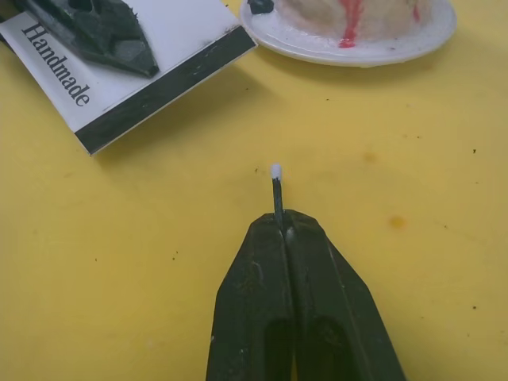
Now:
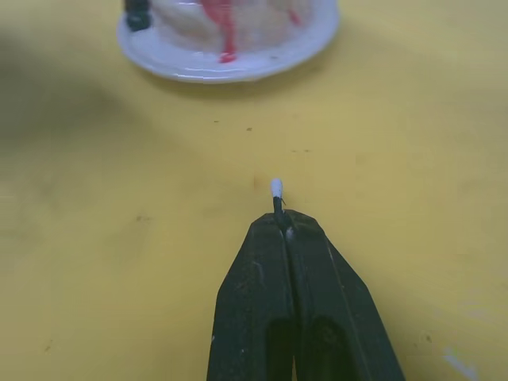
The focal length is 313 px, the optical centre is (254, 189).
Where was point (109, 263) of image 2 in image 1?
[228, 203]
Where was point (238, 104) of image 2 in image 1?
[349, 88]
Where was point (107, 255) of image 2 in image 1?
[226, 196]
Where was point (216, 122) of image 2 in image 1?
[328, 101]
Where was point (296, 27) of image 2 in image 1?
[416, 23]
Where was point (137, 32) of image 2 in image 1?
[259, 14]
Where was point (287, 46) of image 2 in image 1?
[405, 40]
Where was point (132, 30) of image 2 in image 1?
[254, 13]
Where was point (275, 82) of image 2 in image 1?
[385, 74]
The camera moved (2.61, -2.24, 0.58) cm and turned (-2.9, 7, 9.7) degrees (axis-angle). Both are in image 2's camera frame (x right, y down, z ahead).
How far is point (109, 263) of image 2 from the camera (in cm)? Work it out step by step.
In image 1: (228, 203)
Lens distortion: small
Corrected for the turn = (228, 203) rotated by (2.9, -7, -9.7) degrees = (191, 195)
Parallax in x = 191 - 109 = 82 px
Pixels from centre = 191 - 254 = -63 px
Depth = (focal length * move right - pixels from centre * move ahead) / parallax = (313 * 2.61 - (-63) * 0.58) / 82 = (816.93 - (-36.54)) / 82 = 853.47 / 82 = 10.4 cm
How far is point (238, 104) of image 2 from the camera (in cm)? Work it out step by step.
In image 1: (349, 88)
Lens distortion: small
Corrected for the turn = (349, 88) rotated by (2.9, -7, -9.7) degrees = (291, 62)
Parallax in x = 291 - 238 = 53 px
Pixels from centre = 291 - 254 = 37 px
Depth = (focal length * move right - pixels from centre * move ahead) / parallax = (313 * 2.61 - 37 * 0.58) / 53 = (816.93 - 21.46) / 53 = 795.47 / 53 = 15.0 cm
